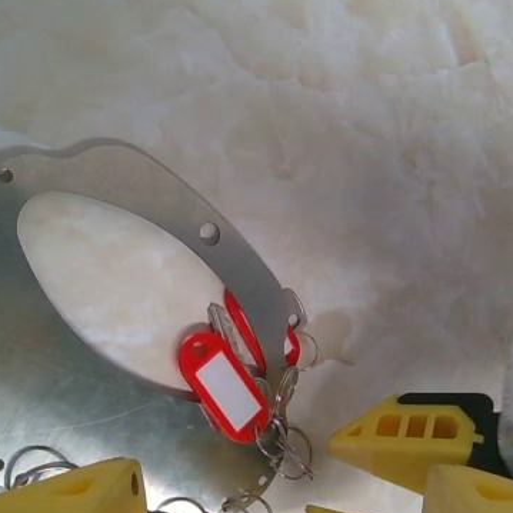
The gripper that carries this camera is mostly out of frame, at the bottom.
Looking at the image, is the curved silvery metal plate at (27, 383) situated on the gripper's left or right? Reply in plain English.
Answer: In this image, the curved silvery metal plate at (27, 383) sits on the gripper's left.
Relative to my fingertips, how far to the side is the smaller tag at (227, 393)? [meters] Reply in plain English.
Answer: The side-to-side move that centers the gripper on the smaller tag at (227, 393) is 0.022 meters to the left.
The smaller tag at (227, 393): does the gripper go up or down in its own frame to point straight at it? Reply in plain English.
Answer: For pointing at the smaller tag at (227, 393), the required vertical shift in the gripper frame is down.
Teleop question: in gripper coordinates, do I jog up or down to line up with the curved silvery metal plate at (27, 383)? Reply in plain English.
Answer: In the end effector's frame, the vertical direction toward the curved silvery metal plate at (27, 383) is down.
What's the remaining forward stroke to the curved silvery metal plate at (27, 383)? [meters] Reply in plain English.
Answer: To be level with the curved silvery metal plate at (27, 383), the gripper must still advance 0.080 meters.
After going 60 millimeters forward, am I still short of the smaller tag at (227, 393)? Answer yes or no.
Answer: Yes
